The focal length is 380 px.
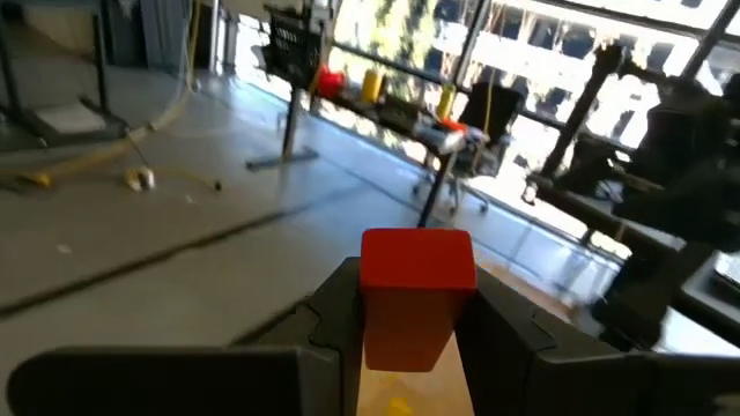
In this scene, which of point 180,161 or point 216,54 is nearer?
point 180,161

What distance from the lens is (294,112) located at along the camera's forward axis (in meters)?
2.774

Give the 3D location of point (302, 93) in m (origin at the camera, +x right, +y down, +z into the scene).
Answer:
(-0.484, -0.806, 2.538)

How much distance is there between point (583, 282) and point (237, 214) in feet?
7.915

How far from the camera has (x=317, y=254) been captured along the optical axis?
7.217ft

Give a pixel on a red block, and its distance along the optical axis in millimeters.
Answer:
(416, 292), 80 millimeters

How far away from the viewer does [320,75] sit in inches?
88.83

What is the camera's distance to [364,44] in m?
3.747

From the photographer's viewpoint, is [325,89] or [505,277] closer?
[505,277]

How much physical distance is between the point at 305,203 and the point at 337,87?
83.1 centimetres

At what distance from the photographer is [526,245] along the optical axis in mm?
2933

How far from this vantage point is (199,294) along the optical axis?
1.699m

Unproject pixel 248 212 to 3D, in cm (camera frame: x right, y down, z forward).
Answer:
(-80.2, 0.4, 238.7)

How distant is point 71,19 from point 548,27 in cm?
447.8

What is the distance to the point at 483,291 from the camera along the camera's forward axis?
8.0cm

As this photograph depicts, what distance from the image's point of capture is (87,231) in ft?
6.061

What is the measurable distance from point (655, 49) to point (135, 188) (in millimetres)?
3648

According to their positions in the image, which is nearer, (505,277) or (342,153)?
(505,277)
